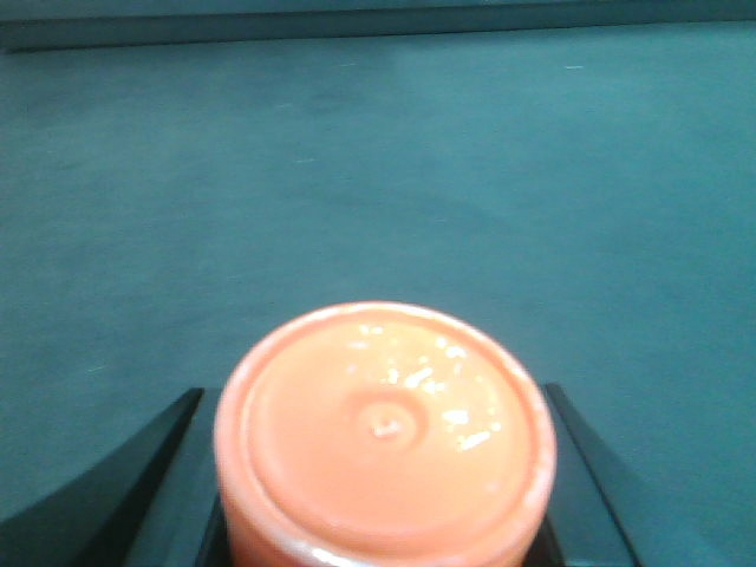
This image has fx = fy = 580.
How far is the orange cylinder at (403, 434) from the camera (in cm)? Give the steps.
Actual span ≈ 4.8 cm
Edges: (215, 434), (553, 434)
Span in pixels = 553 − 215 = 338 px
Depth = focal length × actual span ÷ span in pixels = 580 × 4.8 ÷ 338 = 8.2 cm
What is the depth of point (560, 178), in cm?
63.0
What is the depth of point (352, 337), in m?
0.097
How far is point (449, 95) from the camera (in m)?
0.742
